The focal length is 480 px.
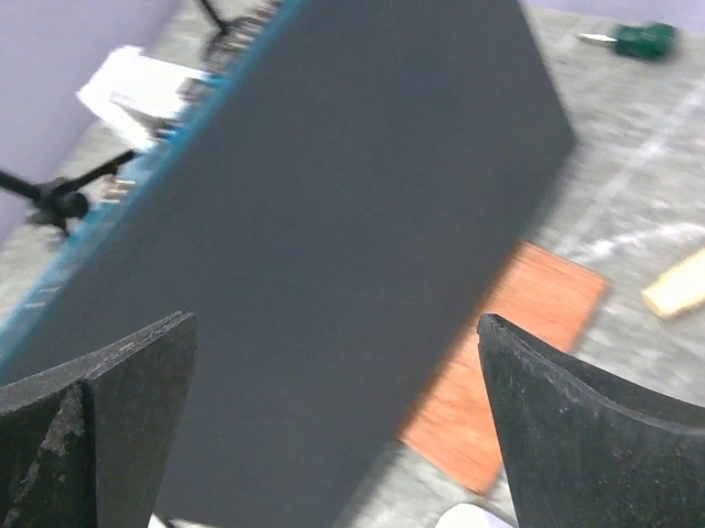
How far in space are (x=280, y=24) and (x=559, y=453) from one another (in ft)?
0.803

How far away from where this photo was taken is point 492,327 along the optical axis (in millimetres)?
133

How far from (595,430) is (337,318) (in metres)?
0.266

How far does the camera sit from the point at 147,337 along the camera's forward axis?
118 mm

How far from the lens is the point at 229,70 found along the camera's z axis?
0.249 meters

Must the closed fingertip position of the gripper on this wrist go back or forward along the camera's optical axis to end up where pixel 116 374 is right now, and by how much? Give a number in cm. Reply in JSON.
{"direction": "back", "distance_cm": 5.0}

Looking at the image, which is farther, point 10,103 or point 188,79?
point 10,103

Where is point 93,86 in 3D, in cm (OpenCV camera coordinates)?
(-18.4, -12.6, 33.5)

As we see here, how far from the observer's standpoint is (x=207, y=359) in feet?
0.933

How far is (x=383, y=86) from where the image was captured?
0.304 m

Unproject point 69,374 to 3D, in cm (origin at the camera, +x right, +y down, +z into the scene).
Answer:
(-5.5, 2.2, 9.3)

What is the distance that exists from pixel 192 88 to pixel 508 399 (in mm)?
232

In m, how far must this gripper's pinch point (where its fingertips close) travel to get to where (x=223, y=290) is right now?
0.146

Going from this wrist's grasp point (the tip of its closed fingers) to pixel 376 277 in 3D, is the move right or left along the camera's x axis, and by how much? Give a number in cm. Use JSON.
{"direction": "right", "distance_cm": 2.3}

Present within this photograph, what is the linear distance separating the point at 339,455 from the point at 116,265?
23.7cm

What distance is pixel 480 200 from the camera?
0.396 m

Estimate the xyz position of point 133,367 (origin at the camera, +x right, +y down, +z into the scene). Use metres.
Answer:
(-0.049, 0.023, 0.108)

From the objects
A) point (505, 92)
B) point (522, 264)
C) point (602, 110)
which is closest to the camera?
point (505, 92)

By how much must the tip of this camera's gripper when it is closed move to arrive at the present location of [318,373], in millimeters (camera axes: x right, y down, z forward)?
(-19, 60, 193)

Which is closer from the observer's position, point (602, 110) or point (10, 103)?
point (602, 110)

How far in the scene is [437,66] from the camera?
326 mm

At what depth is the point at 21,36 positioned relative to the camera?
662mm

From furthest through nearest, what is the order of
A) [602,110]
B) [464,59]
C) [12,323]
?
[602,110]
[464,59]
[12,323]

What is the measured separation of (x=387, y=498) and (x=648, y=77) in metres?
0.498

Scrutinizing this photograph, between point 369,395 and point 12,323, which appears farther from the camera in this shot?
point 369,395

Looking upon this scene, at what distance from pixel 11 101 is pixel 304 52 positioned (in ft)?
2.079

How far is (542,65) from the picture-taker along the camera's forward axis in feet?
1.281
